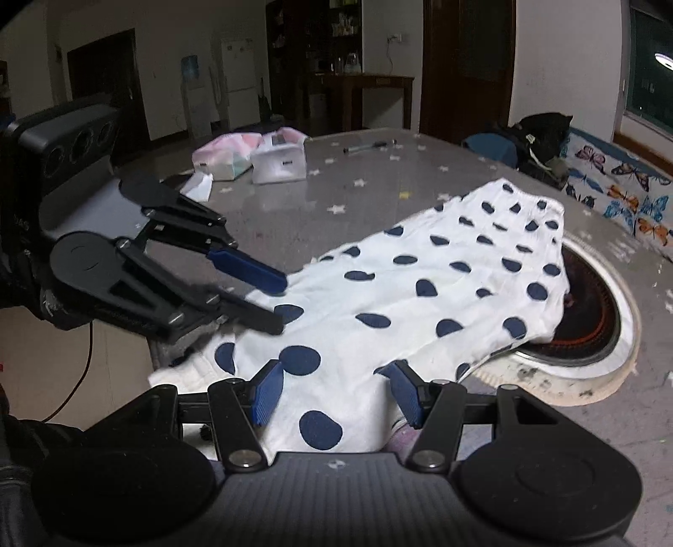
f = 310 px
Estimate the extra distance from the camera to pixel (592,293) compared with pixel (319,360).
Answer: 0.089 meters
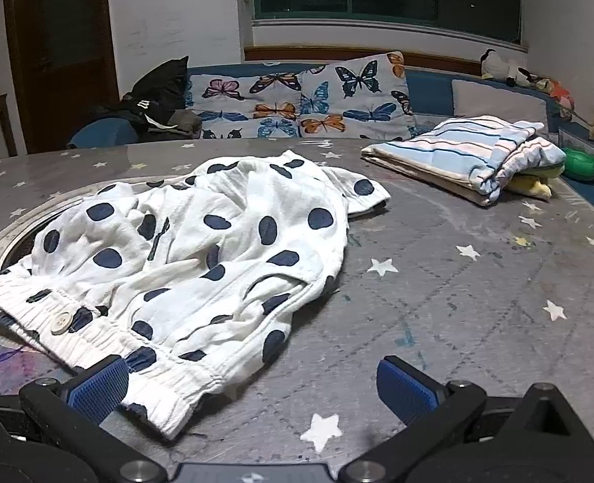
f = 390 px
Estimate the extra distance from the camera to pixel (147,79) compared with pixel (433,439).
Answer: 1.778 meters
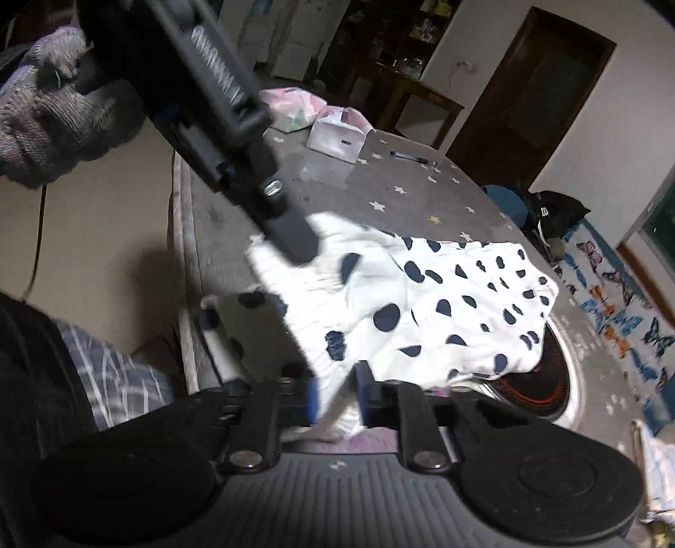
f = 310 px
Estimate the extra distance from the camera to pixel (456,119) compared with pixel (415,81).
Answer: 0.372 meters
